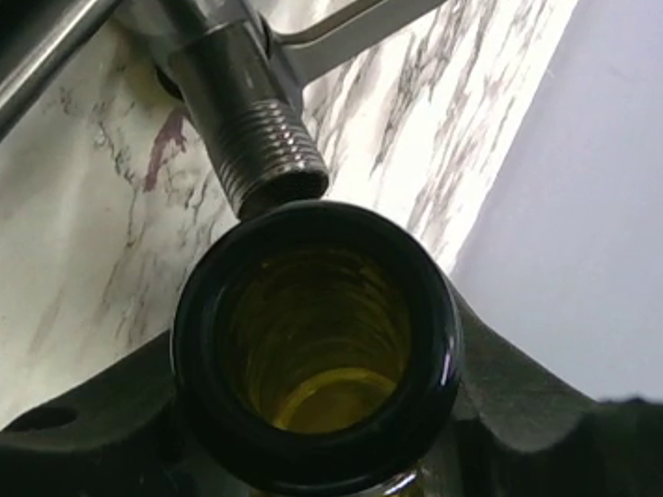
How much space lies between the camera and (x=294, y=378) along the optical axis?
0.435 feet

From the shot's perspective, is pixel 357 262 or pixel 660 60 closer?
pixel 357 262

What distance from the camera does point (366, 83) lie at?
0.975 ft

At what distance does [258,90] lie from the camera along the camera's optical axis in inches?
5.73

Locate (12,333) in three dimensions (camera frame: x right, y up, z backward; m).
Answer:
(-0.079, -0.021, -0.187)

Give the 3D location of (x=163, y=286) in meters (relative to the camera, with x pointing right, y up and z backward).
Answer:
(-0.053, -0.012, -0.240)

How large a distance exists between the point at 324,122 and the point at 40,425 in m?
0.219

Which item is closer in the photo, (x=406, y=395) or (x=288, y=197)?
(x=406, y=395)

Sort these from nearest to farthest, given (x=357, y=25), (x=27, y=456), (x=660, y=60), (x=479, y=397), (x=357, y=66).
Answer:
(x=27, y=456) → (x=479, y=397) → (x=357, y=25) → (x=357, y=66) → (x=660, y=60)

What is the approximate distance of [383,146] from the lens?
1.162ft

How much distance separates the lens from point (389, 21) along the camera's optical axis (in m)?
0.189

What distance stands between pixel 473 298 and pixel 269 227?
24.99 inches

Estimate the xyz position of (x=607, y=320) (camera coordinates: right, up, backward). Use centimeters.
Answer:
(25.5, -6.6, -66.9)

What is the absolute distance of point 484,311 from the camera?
72.0 cm

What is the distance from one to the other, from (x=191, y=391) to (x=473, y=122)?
42.8 cm

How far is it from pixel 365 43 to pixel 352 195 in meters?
0.161

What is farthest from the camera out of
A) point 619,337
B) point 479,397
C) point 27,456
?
point 619,337

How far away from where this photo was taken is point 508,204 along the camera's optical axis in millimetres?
685

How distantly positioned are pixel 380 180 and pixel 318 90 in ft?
0.383

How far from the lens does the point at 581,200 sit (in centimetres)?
65.5

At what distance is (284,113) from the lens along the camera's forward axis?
0.145 m

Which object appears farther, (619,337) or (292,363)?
(619,337)

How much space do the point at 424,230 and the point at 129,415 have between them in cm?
45.0
